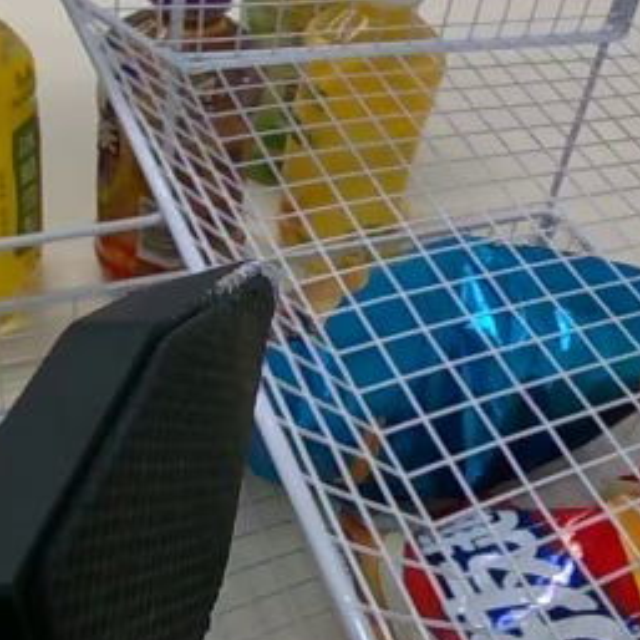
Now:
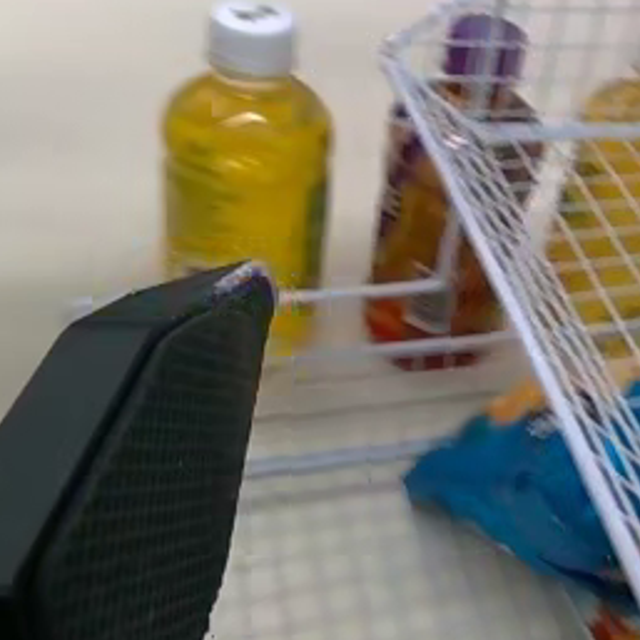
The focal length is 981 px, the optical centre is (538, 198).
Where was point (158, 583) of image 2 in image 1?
on the gripper
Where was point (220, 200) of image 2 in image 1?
out of view
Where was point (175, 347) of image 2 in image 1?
on the gripper
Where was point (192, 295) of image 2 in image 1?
on the gripper
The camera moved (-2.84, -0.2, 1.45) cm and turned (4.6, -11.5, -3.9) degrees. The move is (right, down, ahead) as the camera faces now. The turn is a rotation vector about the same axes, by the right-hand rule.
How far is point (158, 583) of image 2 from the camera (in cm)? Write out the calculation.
In image 1: it moves with the camera, so can't triangulate
Depth: about 7.0 cm
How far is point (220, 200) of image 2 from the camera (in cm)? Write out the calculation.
In image 1: out of view, so can't triangulate
Depth: about 34.0 cm
